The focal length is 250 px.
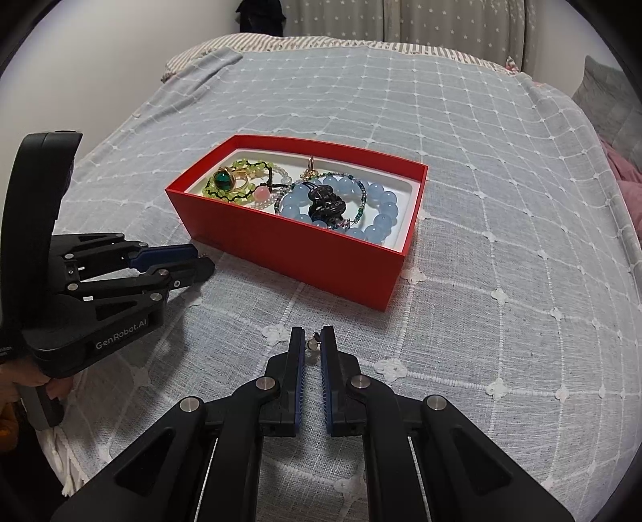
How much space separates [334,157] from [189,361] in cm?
18.5

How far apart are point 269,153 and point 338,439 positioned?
8.73 inches

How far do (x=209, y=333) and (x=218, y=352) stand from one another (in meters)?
0.02

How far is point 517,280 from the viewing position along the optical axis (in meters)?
0.16

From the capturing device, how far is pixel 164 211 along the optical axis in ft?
0.76

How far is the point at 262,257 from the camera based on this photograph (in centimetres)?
17.1

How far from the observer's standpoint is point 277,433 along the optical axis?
0.07 meters

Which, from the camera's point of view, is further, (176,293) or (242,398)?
(176,293)

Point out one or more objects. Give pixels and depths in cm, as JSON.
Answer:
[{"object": "tiny pearl earring", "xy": [312, 344], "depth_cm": 13.8}]

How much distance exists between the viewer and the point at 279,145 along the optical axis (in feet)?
0.65

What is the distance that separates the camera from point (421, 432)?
0.198 feet

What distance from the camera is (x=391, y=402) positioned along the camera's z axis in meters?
0.07

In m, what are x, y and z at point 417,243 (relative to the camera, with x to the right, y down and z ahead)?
(0.084, -0.022, 0.188)

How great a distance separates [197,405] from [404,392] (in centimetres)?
10.7

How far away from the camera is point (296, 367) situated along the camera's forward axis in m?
0.09

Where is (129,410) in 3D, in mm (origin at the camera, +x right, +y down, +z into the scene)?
(-124, 94, 110)

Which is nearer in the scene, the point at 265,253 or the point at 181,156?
the point at 265,253

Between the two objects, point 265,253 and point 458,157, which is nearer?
point 265,253
